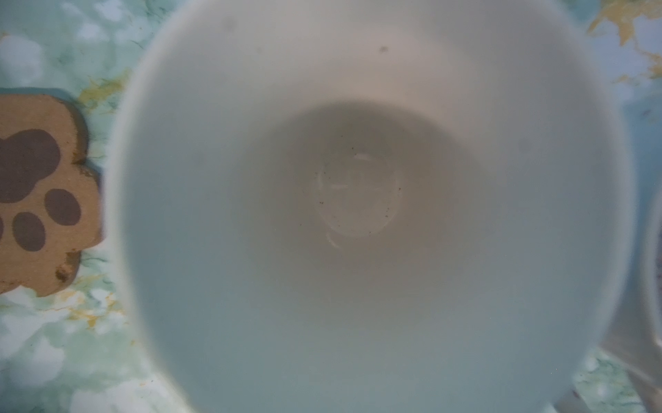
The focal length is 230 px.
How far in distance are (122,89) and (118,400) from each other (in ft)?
0.64

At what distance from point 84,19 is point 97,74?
3.2cm

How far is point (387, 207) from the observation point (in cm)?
13.9

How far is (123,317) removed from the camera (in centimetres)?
15.4

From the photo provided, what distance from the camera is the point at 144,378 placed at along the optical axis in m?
0.16

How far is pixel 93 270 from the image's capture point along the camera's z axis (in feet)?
0.50

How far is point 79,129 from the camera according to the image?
5.73 inches

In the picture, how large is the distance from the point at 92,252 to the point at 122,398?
94 mm

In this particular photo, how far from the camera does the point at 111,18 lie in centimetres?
14.7

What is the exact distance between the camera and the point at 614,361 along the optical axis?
6.23 inches

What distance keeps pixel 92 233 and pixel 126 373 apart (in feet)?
0.30

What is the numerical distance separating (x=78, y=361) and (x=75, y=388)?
17 mm

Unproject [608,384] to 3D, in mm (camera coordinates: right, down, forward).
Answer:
(179, 121, 160)

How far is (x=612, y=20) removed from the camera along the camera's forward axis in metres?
0.15

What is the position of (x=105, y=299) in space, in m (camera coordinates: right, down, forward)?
(-0.163, 0.062, 0.154)

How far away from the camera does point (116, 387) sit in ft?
0.51

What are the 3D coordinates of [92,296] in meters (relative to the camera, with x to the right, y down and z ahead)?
(-0.171, 0.060, 0.154)
